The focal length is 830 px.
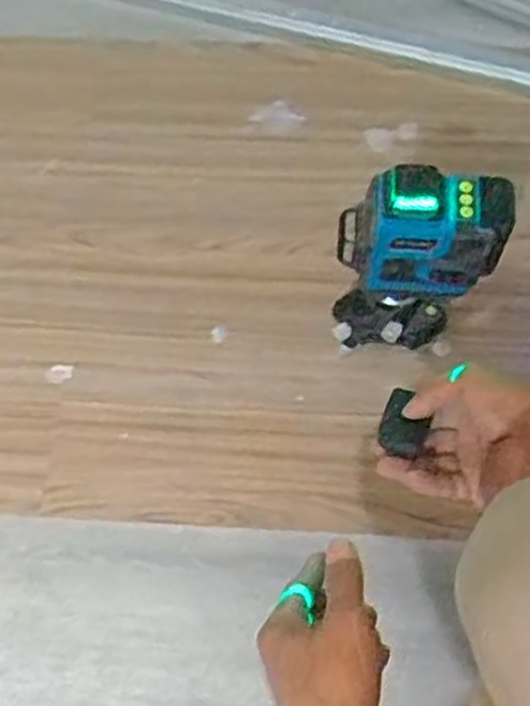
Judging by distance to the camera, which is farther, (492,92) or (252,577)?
(492,92)

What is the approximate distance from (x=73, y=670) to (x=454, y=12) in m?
0.825

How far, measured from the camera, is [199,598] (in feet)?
2.352

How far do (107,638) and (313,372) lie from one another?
1.025 ft

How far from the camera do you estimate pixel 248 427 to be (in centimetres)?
79.4

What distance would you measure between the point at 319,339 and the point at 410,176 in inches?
8.60

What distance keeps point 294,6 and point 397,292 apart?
45.9cm

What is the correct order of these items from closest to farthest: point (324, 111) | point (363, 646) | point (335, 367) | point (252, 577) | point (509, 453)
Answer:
point (363, 646)
point (509, 453)
point (252, 577)
point (335, 367)
point (324, 111)

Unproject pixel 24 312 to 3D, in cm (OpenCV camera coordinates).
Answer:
(-25.0, -4.0, 85.9)

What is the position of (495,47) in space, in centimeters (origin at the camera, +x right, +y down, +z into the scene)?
(26.3, -34.6, 98.4)

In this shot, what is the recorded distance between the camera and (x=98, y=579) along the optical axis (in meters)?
0.726

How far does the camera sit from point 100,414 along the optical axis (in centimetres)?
79.9

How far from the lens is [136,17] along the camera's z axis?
1.037m

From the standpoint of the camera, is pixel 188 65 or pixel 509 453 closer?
pixel 509 453

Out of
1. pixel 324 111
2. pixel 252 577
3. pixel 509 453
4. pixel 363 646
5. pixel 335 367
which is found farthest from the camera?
pixel 324 111

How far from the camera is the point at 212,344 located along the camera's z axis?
831 millimetres

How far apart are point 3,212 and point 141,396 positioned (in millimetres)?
269

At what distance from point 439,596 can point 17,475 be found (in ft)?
1.312

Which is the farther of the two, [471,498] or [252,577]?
[252,577]

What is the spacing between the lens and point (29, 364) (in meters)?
0.831

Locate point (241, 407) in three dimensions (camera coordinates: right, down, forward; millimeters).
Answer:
(-23, 54, 801)

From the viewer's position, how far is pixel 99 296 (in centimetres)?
86.3

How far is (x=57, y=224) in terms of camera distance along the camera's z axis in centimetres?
90.4
